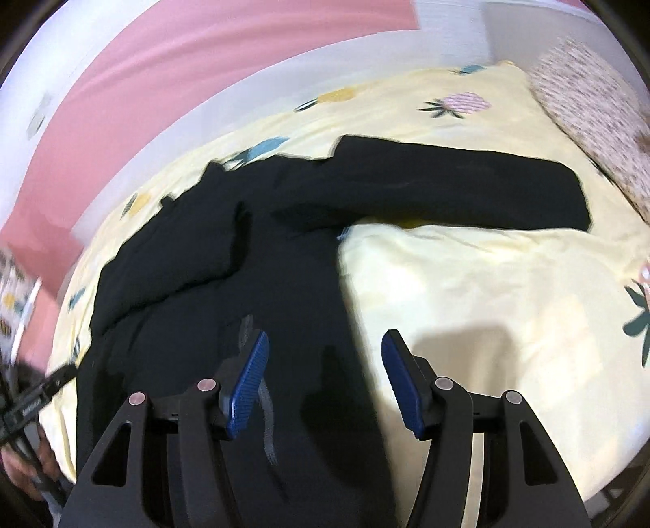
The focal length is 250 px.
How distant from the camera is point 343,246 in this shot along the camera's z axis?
26.3 centimetres

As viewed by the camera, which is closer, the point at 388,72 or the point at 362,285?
the point at 362,285

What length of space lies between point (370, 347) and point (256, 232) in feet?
0.618

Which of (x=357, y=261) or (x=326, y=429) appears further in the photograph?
(x=357, y=261)

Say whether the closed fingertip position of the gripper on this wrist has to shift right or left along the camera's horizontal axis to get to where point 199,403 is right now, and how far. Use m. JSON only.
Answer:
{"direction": "left", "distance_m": 0.039}

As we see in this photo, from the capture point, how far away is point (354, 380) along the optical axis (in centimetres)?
16.1

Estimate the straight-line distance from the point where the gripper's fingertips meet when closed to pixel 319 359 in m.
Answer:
0.050

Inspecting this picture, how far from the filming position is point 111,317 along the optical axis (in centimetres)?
30.3

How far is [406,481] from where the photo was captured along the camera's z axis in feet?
0.396

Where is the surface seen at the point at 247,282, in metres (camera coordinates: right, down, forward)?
(-0.076, 0.009, 0.245)

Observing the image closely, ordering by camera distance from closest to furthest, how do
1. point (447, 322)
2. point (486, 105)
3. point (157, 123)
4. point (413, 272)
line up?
point (447, 322)
point (413, 272)
point (486, 105)
point (157, 123)

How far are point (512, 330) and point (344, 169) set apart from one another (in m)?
0.234

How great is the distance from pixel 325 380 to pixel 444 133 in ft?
1.441

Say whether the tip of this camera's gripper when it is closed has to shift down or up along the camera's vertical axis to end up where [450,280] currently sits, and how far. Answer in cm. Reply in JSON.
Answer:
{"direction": "up", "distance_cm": 3.0}

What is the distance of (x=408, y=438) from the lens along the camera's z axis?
0.462ft

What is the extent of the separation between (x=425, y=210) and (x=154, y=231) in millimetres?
472

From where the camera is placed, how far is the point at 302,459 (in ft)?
0.424

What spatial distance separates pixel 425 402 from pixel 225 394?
6.3 centimetres

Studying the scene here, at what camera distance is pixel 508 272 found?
18.5 centimetres

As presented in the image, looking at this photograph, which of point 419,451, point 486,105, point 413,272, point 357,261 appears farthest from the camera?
point 486,105

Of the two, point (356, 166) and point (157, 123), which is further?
point (157, 123)

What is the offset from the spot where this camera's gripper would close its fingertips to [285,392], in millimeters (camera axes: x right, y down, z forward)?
(-28, 48, 33)

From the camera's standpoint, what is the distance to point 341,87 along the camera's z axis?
61.2 cm

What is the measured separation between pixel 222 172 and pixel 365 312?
0.396 meters

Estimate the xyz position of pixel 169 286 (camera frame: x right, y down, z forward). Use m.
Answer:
(-0.201, 0.018, 0.285)

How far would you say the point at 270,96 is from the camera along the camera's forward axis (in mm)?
609

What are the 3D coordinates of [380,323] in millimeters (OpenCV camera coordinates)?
(48, 43, 207)
